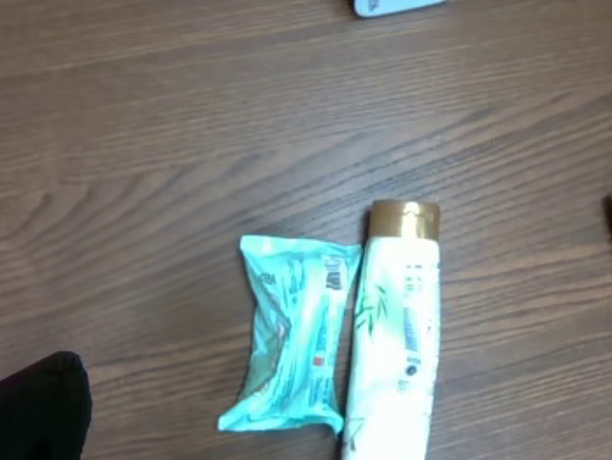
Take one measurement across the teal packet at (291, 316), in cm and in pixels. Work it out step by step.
True span: about 12.3 cm
Edges: (279, 429), (300, 239)
Span in pixels = sqrt((300 - 279)^2 + (429 - 239)^2) = 191 px
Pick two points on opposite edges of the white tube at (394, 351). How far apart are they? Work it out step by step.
True span: about 5.5 cm
Edges: (353, 347), (437, 356)
Span in pixels = sqrt((437 - 353)^2 + (356 - 347)^2) = 84 px
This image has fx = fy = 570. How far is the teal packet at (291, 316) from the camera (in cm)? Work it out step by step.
Distance = focal length * true span / span in pixels = 570 * 12.3 / 191 = 36.7 cm
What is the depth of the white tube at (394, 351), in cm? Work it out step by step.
Distance = focal length * true span / span in pixels = 570 * 5.5 / 84 = 37.3 cm
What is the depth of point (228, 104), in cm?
42.6
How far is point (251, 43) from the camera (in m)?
0.438
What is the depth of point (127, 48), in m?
0.424
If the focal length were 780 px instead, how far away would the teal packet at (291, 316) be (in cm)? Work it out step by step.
Distance = focal length * true span / span in pixels = 780 * 12.3 / 191 = 50.2 cm
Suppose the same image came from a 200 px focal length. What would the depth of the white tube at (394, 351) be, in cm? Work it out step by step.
Distance = focal length * true span / span in pixels = 200 * 5.5 / 84 = 13.1 cm
